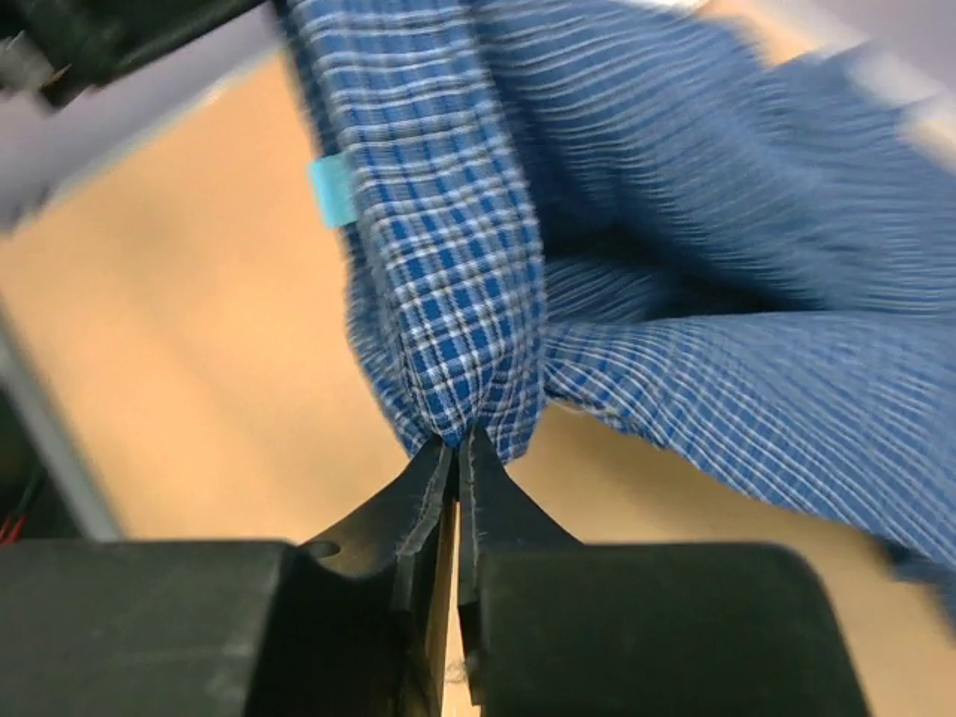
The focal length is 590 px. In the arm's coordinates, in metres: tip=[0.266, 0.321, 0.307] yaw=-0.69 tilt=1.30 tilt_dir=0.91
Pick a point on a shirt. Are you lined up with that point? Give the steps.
Shirt: at (448, 283)
Spot straight below the gripper: (460, 439)
Gap right in the picture ≈ 0.001 m
Gap up in the picture ≈ 0.027 m
Picture right, in the arm's axes = (cos(yaw), sin(yaw)) = (cos(-0.69), sin(-0.69)) = (0.771, -0.637)
Picture up, in the arm's axes = (-sin(yaw), cos(yaw)) = (0.637, 0.771)
Move = gap right × picture right + gap up × picture up = 0.001 × (0.771, -0.637) + 0.027 × (0.637, 0.771) = (0.018, 0.020) m
Goal = tip + move = (0.266, 0.321) + (0.018, 0.020) = (0.284, 0.341) m
Distance to move = √(0.018² + 0.020²) = 0.027 m
Lined up (within 0.02 m)? 0.027 ≥ 0.02, so no
